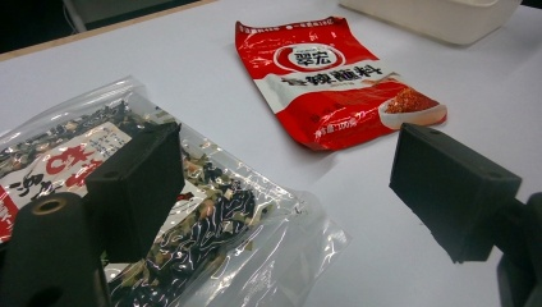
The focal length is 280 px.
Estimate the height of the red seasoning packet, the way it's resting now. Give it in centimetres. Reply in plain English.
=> It stands 2.3 cm high.
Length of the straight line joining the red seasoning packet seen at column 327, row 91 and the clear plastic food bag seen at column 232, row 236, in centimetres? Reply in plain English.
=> Just about 15.9 cm.
